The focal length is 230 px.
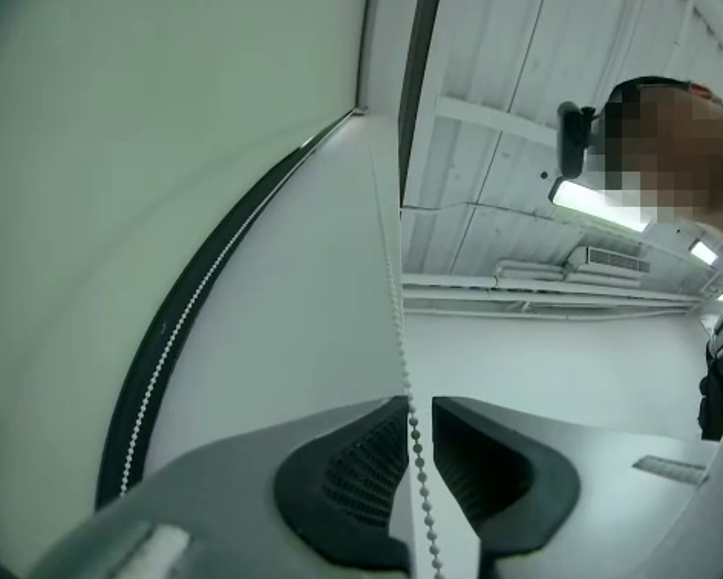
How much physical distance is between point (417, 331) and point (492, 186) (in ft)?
4.228

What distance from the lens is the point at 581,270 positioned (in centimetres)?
150.8

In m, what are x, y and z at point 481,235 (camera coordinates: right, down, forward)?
(0.947, -0.443, 1.651)

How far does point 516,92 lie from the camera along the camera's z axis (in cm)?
87.4

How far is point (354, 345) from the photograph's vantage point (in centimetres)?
21.5

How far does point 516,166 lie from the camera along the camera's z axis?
1.202m

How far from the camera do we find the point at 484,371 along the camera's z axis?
5.429 feet

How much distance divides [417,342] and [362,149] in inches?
61.86

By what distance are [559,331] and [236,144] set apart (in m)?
2.736

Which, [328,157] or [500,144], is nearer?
[328,157]

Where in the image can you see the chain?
(417,443)

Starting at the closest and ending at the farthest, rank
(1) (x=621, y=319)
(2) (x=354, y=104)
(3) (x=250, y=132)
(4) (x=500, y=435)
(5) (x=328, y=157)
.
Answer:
1. (4) (x=500, y=435)
2. (3) (x=250, y=132)
3. (5) (x=328, y=157)
4. (2) (x=354, y=104)
5. (1) (x=621, y=319)

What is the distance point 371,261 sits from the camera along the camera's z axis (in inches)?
11.41

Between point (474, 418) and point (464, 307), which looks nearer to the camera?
point (474, 418)

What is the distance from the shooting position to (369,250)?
0.303 metres

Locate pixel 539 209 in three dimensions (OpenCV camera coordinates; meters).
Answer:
(1.337, -0.632, 1.380)

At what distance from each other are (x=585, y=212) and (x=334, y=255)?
1721 mm

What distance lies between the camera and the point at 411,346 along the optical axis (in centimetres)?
181.4
